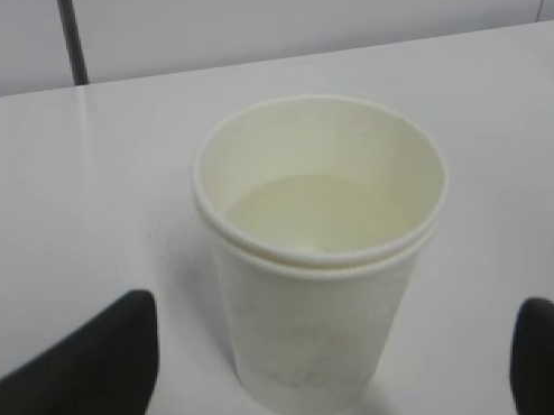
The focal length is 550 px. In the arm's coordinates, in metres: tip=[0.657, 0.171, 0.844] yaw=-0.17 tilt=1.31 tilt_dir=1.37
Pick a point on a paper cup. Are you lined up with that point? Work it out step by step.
Paper cup: at (321, 261)
Spot straight below the gripper: (341, 320)
Gap right in the image ≈ -0.006 m
Gap up in the image ≈ 0.005 m
Image right, in the arm's axes = (cos(yaw), sin(yaw)) = (cos(-0.17), sin(-0.17)) = (0.986, -0.169)
Image up, in the arm's axes = (-sin(yaw), cos(yaw)) = (0.169, 0.986)
Move = gap right · image right + gap up · image up = -0.006 · (0.986, -0.169) + 0.005 · (0.169, 0.986) = (-0.005, 0.006) m
Target = tip + move = (0.657, 0.171) + (-0.005, 0.006) = (0.652, 0.177) m
Distance to move = √((-0.005)² + 0.006²) = 0.008 m
Lined up (within 0.02 m)? 0.008 < 0.02, so yes
